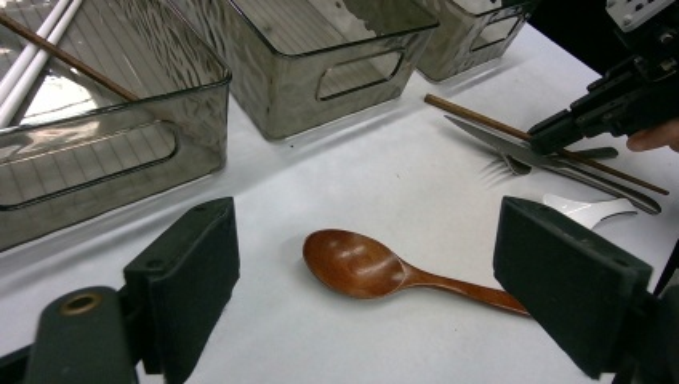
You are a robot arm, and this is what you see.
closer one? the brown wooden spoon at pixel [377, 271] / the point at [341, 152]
the brown wooden spoon at pixel [377, 271]
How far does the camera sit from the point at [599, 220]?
That's 11.7 in.
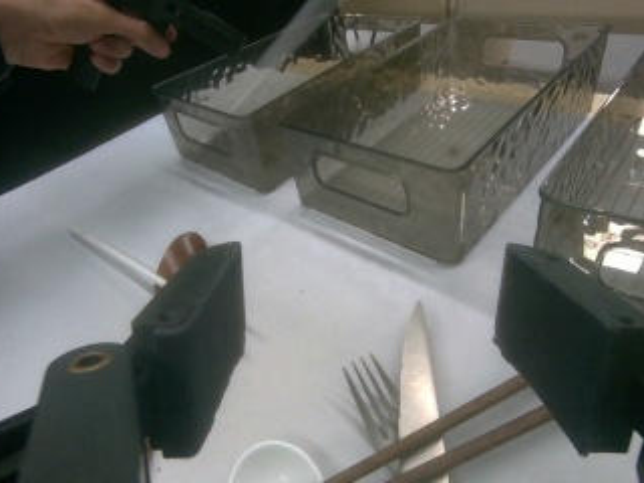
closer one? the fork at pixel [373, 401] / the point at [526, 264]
the point at [526, 264]
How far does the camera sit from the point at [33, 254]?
That's 15.5 in.
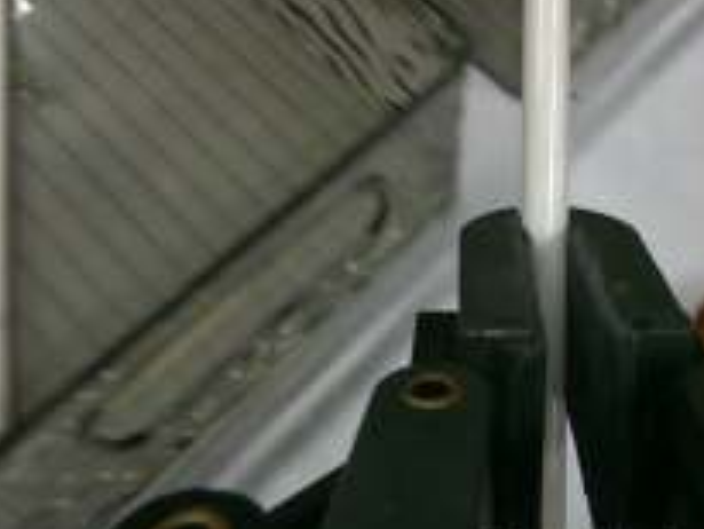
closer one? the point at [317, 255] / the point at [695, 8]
the point at [317, 255]
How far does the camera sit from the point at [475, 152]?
That's 9.4 in.
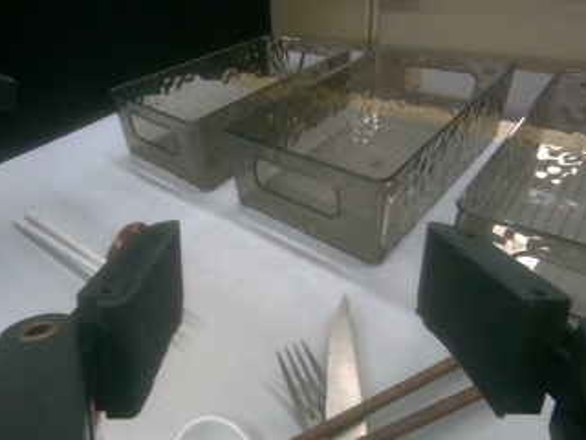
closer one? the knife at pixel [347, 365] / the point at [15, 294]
the knife at pixel [347, 365]
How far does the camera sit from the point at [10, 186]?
That's 17.0 in.
